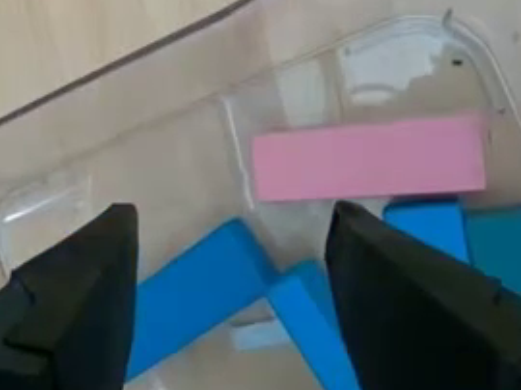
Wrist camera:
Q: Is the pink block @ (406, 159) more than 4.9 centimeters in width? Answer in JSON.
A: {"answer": false}
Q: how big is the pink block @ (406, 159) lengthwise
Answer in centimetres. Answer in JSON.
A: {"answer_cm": 7.5}
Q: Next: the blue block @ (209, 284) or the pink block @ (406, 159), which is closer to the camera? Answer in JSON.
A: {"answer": "pink block"}
